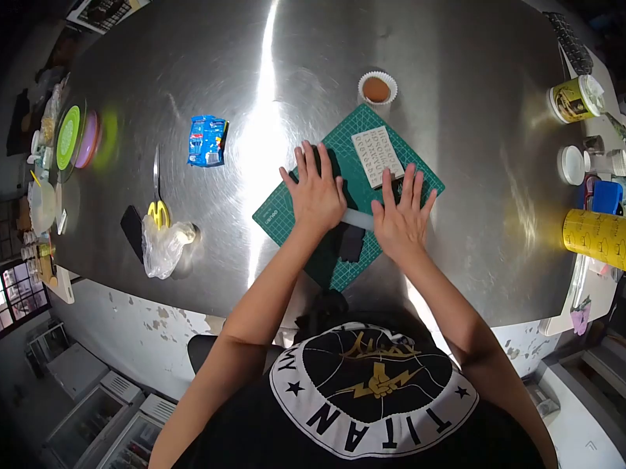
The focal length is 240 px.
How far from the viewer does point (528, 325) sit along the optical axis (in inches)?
46.42

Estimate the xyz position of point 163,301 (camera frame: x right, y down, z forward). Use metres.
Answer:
(-0.384, 0.164, 0.508)

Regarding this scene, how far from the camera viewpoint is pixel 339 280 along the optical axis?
0.444 m

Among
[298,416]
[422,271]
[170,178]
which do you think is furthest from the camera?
[170,178]

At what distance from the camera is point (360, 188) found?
41.6cm

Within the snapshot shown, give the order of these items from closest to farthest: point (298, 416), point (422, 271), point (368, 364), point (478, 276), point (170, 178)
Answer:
point (298, 416) < point (368, 364) < point (422, 271) < point (478, 276) < point (170, 178)

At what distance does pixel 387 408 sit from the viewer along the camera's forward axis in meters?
0.165

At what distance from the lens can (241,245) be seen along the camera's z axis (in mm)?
477

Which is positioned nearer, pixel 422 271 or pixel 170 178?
pixel 422 271

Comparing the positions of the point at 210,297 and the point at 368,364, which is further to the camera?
the point at 210,297

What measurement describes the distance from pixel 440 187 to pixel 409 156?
0.082m

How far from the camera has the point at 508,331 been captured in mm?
1174

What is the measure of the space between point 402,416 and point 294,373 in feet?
0.354

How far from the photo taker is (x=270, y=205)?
1.455ft

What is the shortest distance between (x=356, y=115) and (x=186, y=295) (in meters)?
0.535

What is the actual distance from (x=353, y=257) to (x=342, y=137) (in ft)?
0.724

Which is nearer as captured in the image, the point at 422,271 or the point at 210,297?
the point at 422,271

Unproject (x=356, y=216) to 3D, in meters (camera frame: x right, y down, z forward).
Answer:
(0.076, -0.032, 0.418)

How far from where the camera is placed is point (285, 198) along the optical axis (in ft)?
1.440

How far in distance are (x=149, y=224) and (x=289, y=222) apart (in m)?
0.295

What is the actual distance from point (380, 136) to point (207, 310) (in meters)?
0.520

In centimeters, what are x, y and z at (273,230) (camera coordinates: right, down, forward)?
(-7.5, -0.7, 45.0)

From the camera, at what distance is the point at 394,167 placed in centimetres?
38.2
